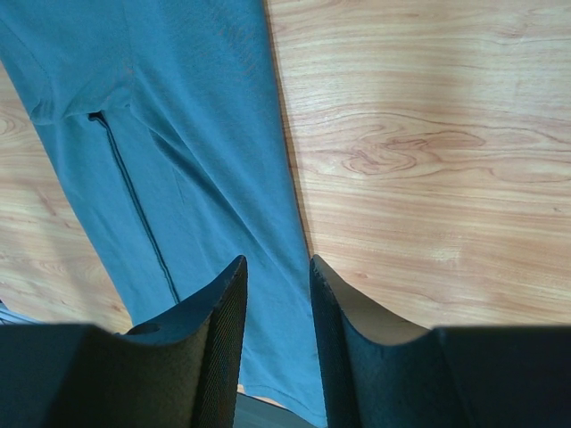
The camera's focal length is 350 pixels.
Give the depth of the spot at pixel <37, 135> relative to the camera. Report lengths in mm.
approximately 327 mm
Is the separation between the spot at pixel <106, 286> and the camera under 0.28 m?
no
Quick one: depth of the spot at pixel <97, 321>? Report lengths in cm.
approximately 53.8 cm
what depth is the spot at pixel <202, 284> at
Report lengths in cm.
approximately 36.7 cm
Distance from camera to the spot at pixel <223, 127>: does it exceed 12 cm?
yes
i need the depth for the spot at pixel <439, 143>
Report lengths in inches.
approximately 7.8 in
